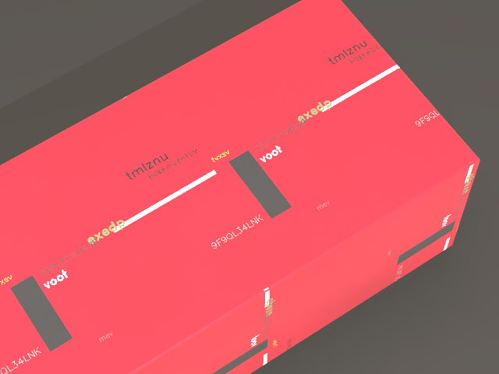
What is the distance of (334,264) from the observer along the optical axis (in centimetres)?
41.7

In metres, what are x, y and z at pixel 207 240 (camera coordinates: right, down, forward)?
(-0.014, 0.017, 0.407)

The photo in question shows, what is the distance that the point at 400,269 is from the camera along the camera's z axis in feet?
1.526

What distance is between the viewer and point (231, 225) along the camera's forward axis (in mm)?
410

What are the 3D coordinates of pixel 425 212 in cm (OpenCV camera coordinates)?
(6.1, 0.9, 43.1)

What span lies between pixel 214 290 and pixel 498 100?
0.176 metres

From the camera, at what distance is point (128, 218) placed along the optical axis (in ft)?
1.348

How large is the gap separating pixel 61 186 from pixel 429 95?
173mm

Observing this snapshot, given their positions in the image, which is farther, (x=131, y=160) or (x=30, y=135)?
(x=30, y=135)

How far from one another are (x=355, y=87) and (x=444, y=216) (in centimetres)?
5.7

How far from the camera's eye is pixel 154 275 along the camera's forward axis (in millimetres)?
401

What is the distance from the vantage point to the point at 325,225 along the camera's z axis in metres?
0.410

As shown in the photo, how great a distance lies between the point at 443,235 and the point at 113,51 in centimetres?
16.2

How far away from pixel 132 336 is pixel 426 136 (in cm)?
12.2

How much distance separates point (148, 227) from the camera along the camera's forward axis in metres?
0.409

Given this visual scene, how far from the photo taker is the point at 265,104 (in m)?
0.432

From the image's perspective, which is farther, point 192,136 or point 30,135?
point 30,135

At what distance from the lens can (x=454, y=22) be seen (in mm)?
532

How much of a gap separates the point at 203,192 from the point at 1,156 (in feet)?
0.396

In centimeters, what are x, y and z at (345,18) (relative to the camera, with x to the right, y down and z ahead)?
(3.5, -6.1, 44.9)
